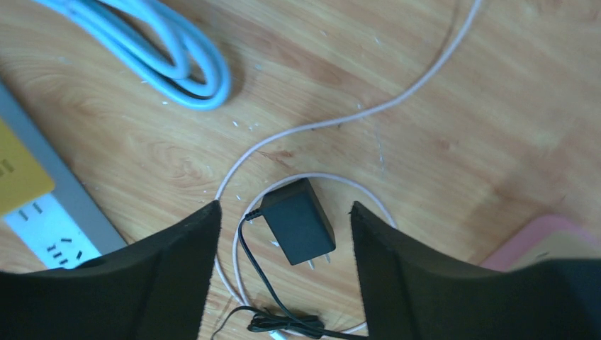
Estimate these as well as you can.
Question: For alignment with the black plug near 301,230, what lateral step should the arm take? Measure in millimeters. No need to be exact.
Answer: 8 millimetres right, more or less.

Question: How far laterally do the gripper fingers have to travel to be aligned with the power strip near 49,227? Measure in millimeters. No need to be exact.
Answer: It's 163 millimetres left.

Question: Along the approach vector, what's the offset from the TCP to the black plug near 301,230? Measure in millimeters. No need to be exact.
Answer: The black plug near 301,230 is 17 millimetres ahead.

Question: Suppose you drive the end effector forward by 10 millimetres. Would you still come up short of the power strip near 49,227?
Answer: Yes

